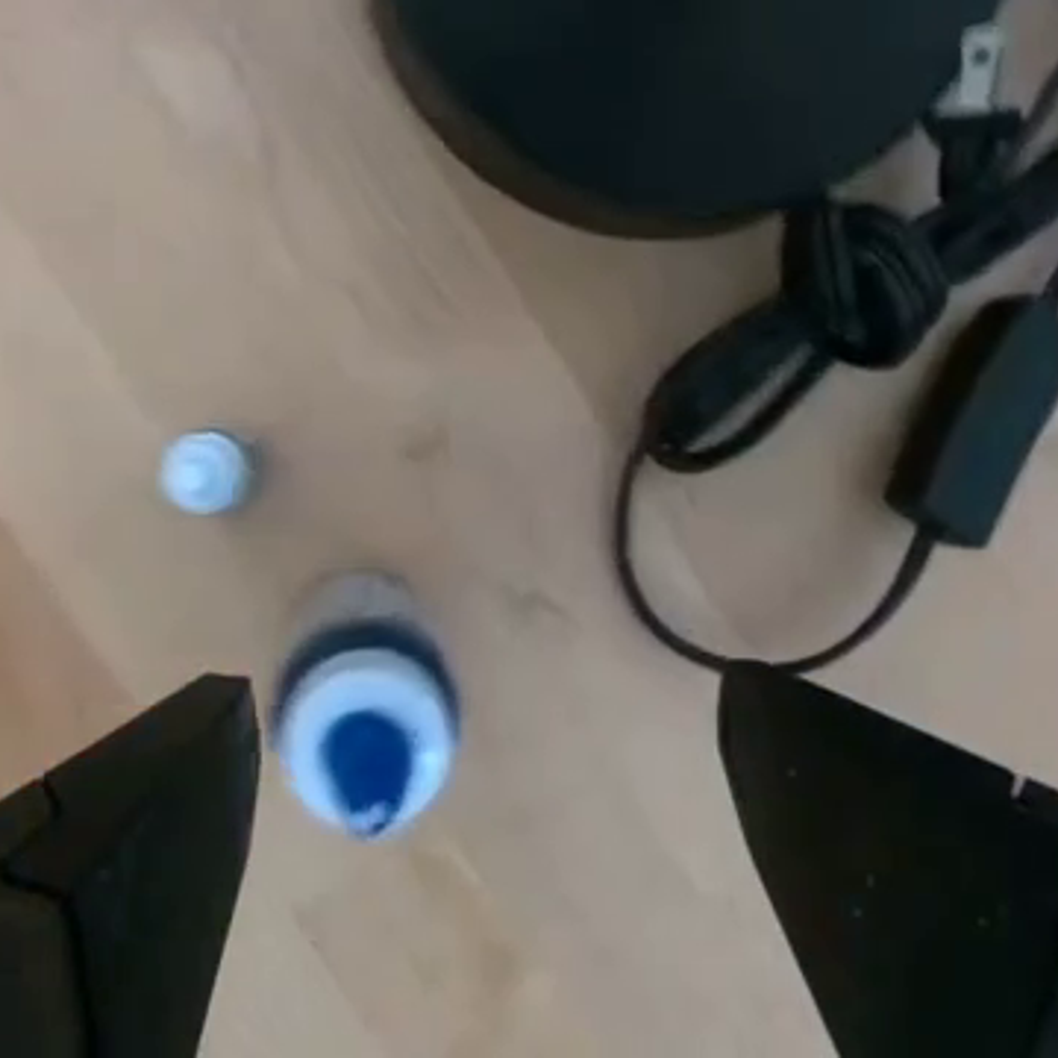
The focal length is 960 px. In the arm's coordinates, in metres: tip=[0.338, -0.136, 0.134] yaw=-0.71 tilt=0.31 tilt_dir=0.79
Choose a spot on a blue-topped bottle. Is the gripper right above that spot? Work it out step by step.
Blue-topped bottle: pixel (360, 733)
Spot straight below the gripper: (425, 575)
Gap right in the image ≈ -0.015 m
Gap up in the image ≈ -0.017 m
Image right, in the arm's axes = (cos(yaw), sin(yaw)) = (cos(-0.71), sin(-0.71)) = (0.758, -0.652)
Image up, in the arm's axes = (-sin(yaw), cos(yaw)) = (0.652, 0.758)
Move = gap right · image right + gap up · image up = -0.015 · (0.758, -0.652) + (-0.017) · (0.652, 0.758) = (-0.022, -0.003) m
New position = tip + move = (0.338, -0.136) + (-0.022, -0.003) = (0.316, -0.139) m
Distance to move = √((-0.022)² + (-0.003)²) = 0.022 m
Lined up (within 0.02 m)? 0.022 ≥ 0.02, so no
